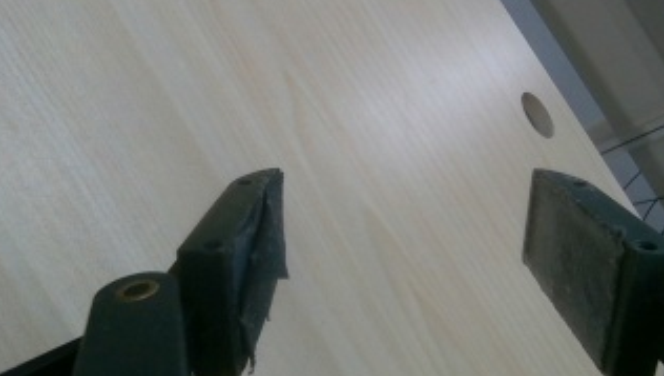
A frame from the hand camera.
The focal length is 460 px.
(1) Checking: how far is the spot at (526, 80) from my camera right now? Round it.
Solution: 45 cm
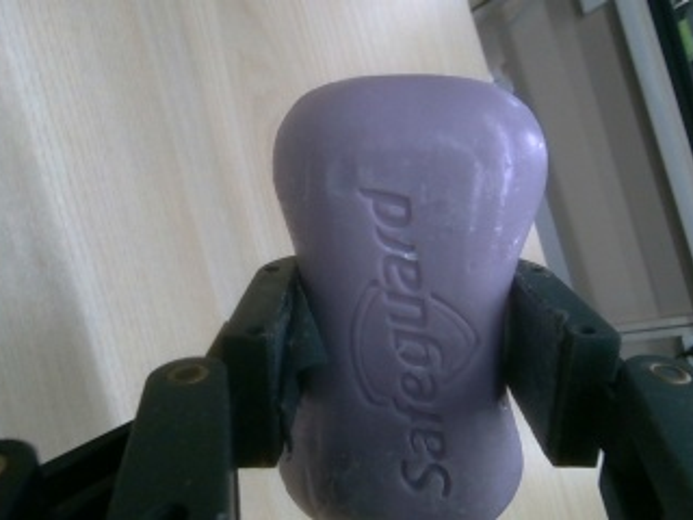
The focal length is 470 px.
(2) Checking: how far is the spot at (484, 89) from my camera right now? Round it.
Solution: 8 cm
